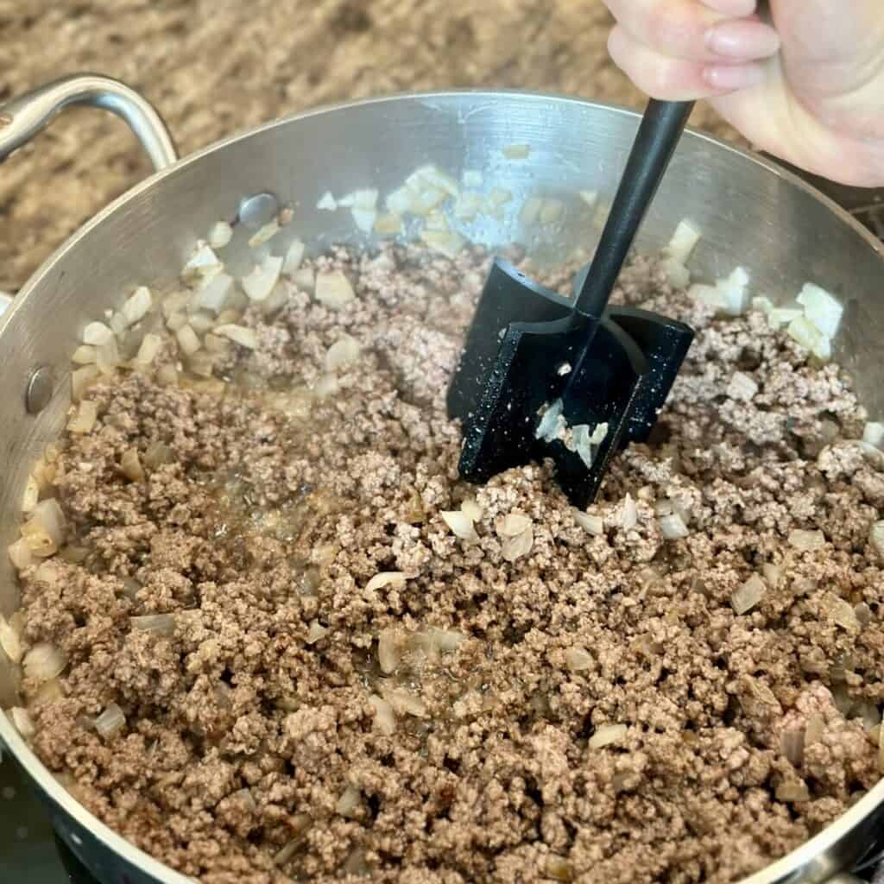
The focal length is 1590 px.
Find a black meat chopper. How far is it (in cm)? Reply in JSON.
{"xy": [571, 347], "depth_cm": 45.3}
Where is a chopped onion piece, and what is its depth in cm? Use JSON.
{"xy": [821, 309], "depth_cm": 49.4}
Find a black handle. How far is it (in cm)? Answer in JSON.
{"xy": [633, 198], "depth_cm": 41.8}
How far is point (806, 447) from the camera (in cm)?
48.2
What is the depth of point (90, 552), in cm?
45.4
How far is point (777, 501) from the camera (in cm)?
46.0
